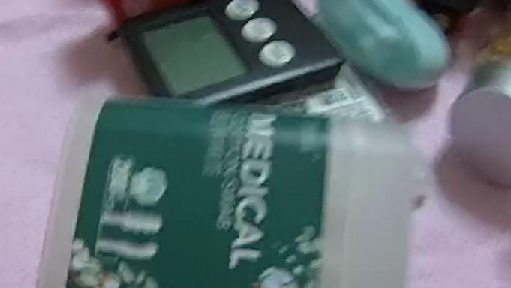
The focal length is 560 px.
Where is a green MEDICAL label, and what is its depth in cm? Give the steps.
Pixel: (226, 237)
Endpoints: (76, 224), (322, 242)
Size in the image = √((322 − 76)² + (242 − 224)²) = 247 px
True size ≈ 5.3 cm
Distance = focal length × true size / size in the image = 560 × 5.3 / 247 = 12.0 cm
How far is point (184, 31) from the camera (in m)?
0.193
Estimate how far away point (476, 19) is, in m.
0.229
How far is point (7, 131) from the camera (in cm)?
18.9
